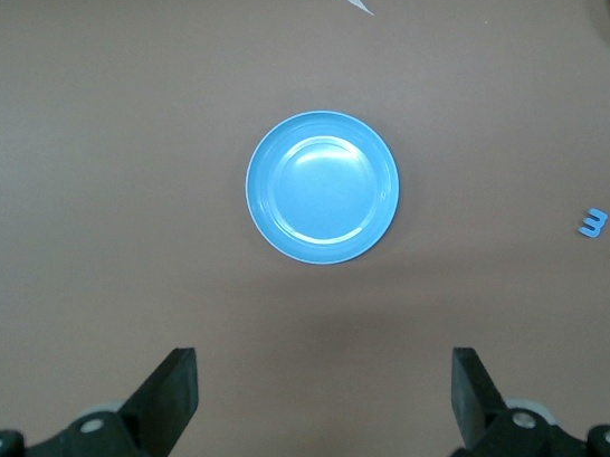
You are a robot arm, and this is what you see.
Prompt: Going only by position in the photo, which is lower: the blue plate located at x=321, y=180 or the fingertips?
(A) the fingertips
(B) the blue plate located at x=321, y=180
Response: (A) the fingertips

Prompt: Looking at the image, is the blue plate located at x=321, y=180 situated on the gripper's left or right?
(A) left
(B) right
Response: (A) left

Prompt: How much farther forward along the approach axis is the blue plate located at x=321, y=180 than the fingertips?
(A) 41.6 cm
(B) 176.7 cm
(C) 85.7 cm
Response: (A) 41.6 cm

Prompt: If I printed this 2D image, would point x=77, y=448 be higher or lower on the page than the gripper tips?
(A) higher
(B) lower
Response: (B) lower

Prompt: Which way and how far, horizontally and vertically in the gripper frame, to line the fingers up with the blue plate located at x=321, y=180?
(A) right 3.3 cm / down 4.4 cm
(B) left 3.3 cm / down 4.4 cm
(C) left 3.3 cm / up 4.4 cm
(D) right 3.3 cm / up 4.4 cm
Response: (C) left 3.3 cm / up 4.4 cm

